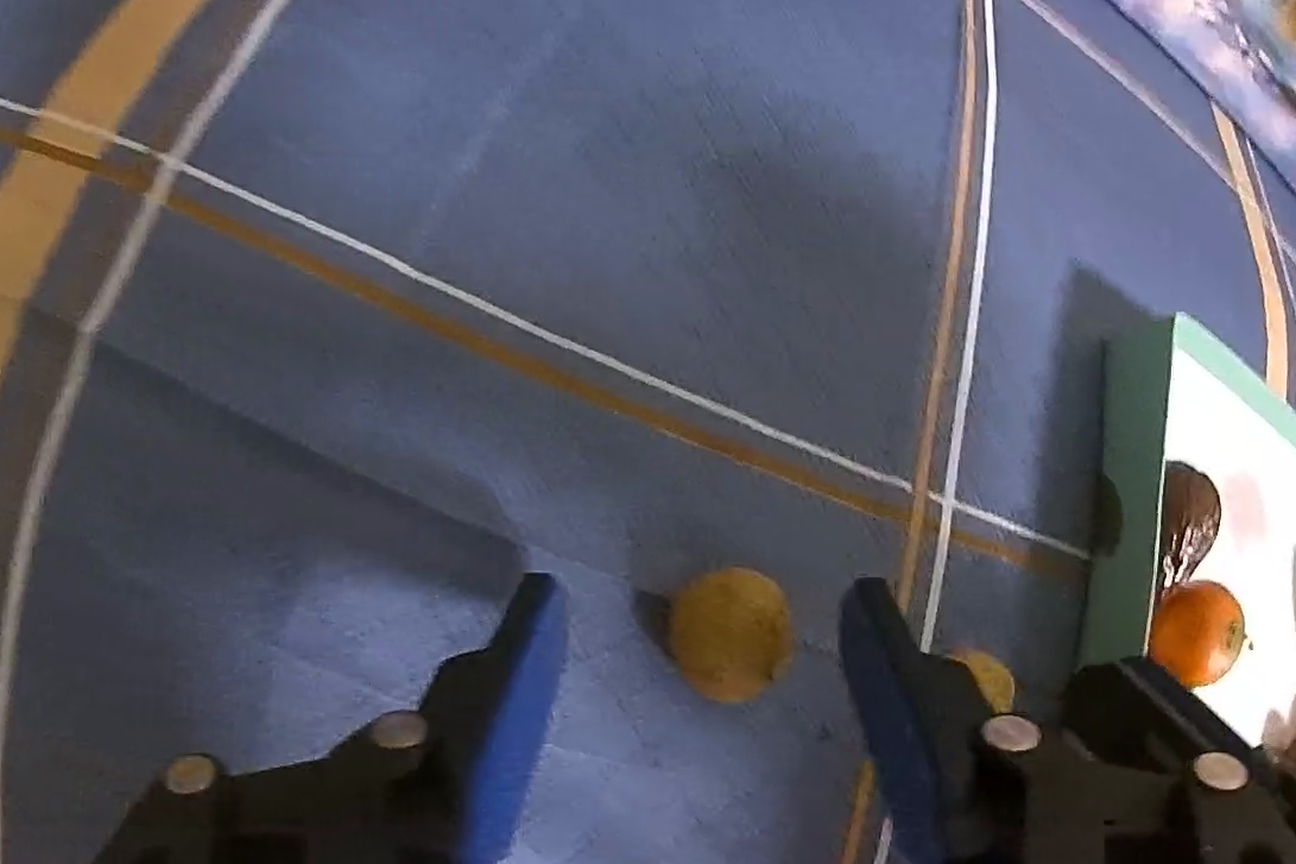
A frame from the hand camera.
For a 5 centimetres opening, is the small yellow-brown fruit at <728, 632> narrow enough?
Yes

How far back from the lens is the small yellow-brown fruit at <728, 632>? No need to be exact. Spell it out.
Thirteen centimetres

